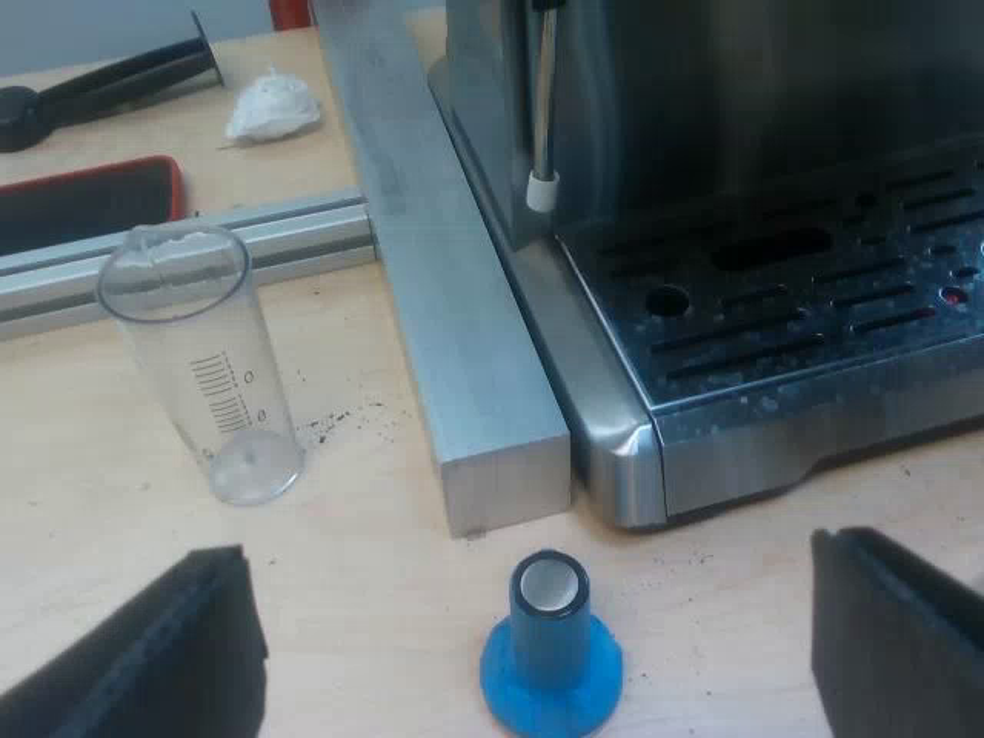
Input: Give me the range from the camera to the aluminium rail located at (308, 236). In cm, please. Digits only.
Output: 48.1
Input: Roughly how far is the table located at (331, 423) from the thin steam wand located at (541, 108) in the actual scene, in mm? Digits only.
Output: 168
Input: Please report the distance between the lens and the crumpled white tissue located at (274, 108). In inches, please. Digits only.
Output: 22.5
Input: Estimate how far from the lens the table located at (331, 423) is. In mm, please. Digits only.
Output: 428
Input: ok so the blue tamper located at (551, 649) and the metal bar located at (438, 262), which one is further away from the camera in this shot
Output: metal bar
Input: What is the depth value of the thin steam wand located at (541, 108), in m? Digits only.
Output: 0.367
